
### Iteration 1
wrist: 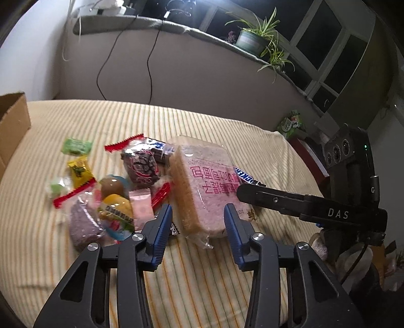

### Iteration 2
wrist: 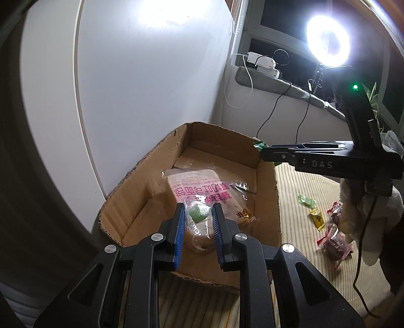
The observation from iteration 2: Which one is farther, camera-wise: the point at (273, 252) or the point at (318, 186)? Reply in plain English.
Of the point at (273, 252) and the point at (318, 186), the more distant from the viewpoint is the point at (318, 186).
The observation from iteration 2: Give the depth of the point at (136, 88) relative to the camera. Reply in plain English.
From the lens, the point at (136, 88) is about 0.129 meters away.

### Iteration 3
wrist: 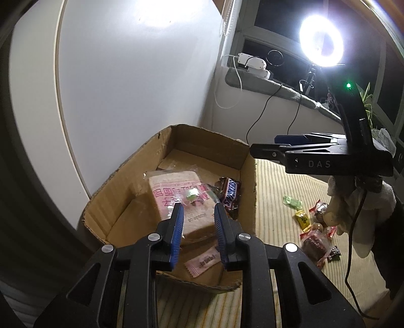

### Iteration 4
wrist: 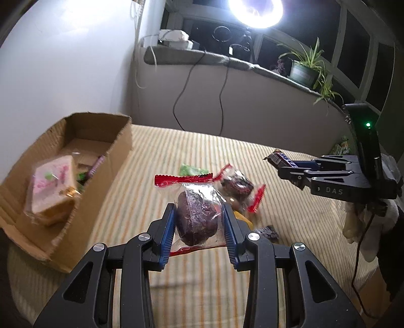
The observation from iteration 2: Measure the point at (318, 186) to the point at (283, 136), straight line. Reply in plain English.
The 3D distance between the point at (318, 186) and the point at (283, 136) comes to 0.358 meters.
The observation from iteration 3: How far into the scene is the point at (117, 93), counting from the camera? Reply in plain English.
Along the camera's viewing axis, the point at (117, 93) is 0.132 meters out.
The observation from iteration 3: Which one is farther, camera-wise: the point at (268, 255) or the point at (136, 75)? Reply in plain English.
Comparing the point at (136, 75) and the point at (268, 255), the more distant object is the point at (136, 75).
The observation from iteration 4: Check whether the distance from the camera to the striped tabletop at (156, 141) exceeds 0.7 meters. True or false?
False.
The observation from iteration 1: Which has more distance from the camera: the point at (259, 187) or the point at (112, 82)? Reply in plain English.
Comparing the point at (112, 82) with the point at (259, 187), the object at greater depth is the point at (112, 82).
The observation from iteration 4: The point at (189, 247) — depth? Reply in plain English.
The distance from the camera to the point at (189, 247) is 0.100 meters.
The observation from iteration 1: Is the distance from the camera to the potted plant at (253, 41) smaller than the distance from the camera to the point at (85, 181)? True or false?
False.
